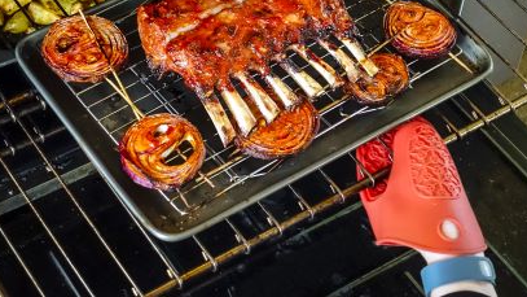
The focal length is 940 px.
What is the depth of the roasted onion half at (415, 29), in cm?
157.6
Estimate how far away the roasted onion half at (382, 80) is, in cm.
151.2
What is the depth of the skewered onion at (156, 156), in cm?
139.5
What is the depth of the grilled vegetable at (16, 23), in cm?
182.2
